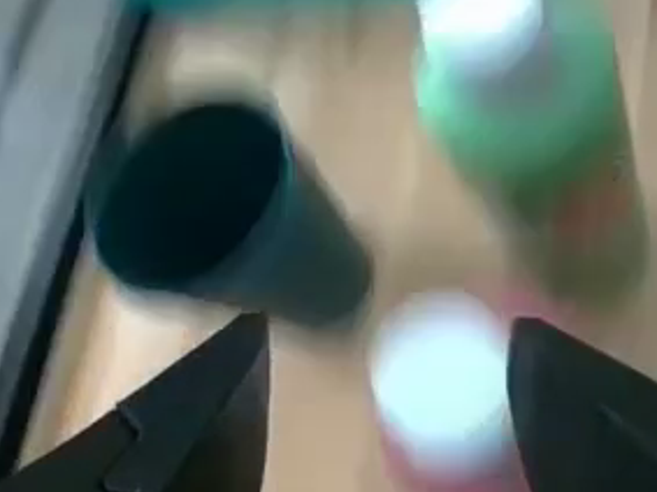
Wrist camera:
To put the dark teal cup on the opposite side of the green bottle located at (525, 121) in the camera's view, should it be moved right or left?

right

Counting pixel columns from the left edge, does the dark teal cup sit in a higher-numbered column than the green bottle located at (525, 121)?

no

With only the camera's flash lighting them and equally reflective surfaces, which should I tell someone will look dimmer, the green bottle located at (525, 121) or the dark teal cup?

the dark teal cup

